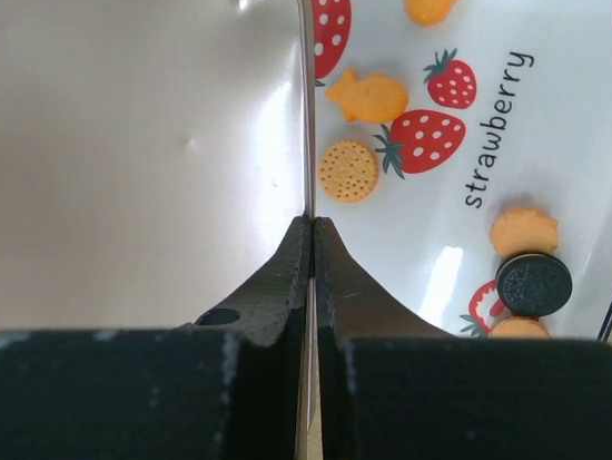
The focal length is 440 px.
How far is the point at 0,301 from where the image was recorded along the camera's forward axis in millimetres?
170

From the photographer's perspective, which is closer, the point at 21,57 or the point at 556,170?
the point at 21,57

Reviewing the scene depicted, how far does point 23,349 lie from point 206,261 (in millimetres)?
127

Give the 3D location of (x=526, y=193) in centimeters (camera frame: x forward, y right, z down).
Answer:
(28.9, 14.9, -2.5)

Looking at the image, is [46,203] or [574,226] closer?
[46,203]

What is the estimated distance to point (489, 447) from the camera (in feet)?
0.095

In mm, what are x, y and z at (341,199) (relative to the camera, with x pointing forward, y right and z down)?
(328, 26, -23)

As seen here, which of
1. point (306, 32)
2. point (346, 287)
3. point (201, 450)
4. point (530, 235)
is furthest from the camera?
point (530, 235)

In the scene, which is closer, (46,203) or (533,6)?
(46,203)

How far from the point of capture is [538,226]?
0.270m

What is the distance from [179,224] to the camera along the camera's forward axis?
159 millimetres

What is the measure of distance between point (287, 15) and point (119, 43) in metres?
0.059

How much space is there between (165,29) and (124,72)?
22mm

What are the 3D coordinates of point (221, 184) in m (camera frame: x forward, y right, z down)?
(0.151, -0.029, -0.016)

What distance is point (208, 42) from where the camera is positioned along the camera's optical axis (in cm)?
13.6

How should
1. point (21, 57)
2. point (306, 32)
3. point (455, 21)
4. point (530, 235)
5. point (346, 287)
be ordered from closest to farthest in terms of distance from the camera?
point (346, 287) < point (306, 32) < point (21, 57) < point (530, 235) < point (455, 21)

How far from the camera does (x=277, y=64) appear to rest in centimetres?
13.3

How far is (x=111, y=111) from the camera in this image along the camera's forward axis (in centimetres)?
15.2

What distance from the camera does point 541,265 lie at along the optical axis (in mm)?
266

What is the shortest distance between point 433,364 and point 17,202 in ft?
0.580

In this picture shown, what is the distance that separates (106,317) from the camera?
0.552 ft

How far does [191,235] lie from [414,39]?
9.76 inches

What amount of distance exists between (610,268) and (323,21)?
0.272 meters
